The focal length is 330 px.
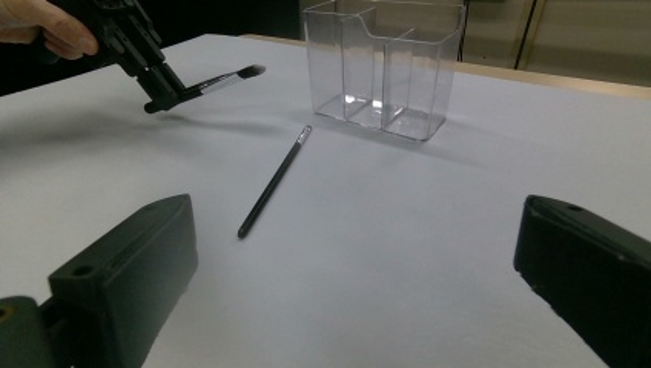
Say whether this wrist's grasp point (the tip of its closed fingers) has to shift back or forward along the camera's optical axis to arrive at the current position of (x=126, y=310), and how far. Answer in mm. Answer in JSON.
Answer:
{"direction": "back", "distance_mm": 53}

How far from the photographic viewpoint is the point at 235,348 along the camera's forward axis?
16.1cm

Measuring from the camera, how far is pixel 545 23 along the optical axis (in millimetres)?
1226

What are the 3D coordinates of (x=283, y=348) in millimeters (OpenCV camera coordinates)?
(-20, 79, 159)

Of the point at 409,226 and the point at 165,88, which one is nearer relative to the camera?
the point at 409,226

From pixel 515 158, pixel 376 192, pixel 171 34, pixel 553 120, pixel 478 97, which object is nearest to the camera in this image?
pixel 376 192

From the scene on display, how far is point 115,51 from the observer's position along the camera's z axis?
28.5cm

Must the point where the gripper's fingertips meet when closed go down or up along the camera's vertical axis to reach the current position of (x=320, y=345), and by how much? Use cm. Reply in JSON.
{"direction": "down", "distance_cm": 6.9}

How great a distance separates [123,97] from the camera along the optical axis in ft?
1.383

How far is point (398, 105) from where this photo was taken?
0.287 meters

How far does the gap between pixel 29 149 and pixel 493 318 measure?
0.424m

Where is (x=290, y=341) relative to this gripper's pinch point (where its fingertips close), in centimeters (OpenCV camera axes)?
(-2.5, 6.8, 5.0)

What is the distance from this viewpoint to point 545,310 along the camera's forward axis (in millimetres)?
165

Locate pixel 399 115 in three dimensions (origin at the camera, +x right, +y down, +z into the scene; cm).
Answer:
(6.7, -6.0, 29.3)

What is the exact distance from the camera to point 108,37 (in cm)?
28.1

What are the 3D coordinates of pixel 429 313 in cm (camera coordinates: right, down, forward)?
(5.3, 6.6, 16.8)

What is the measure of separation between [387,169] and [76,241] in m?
0.229

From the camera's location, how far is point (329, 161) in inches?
11.08

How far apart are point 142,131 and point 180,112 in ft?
0.158

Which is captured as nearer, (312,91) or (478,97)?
(312,91)

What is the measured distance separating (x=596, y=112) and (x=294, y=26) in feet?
4.188

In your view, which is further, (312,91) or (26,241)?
(312,91)

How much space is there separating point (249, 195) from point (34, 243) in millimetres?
148

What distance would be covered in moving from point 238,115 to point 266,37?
0.407 meters

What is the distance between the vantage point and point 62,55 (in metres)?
0.313

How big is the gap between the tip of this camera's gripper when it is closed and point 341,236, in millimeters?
104

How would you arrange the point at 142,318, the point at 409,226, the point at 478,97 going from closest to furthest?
the point at 142,318, the point at 409,226, the point at 478,97
